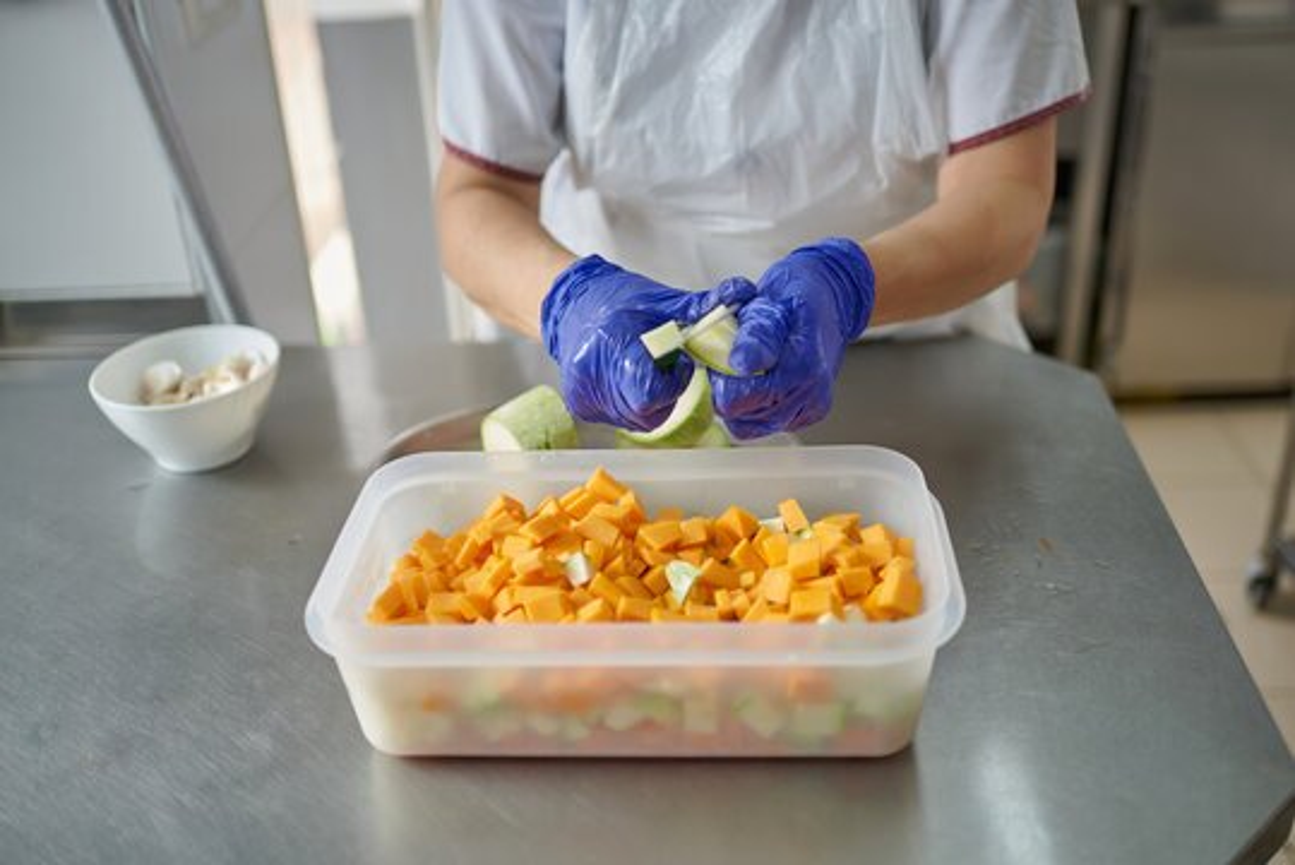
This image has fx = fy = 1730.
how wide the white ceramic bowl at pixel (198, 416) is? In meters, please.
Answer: 0.112 m
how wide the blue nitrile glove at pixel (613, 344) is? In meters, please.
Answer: 0.096 m
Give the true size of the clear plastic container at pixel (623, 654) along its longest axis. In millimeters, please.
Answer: 321 mm
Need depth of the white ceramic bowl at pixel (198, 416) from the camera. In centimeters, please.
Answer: 108.8 cm
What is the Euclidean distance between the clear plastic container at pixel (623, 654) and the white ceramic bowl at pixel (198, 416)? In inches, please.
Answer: 15.6 in
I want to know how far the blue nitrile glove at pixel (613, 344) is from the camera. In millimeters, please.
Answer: 943 mm
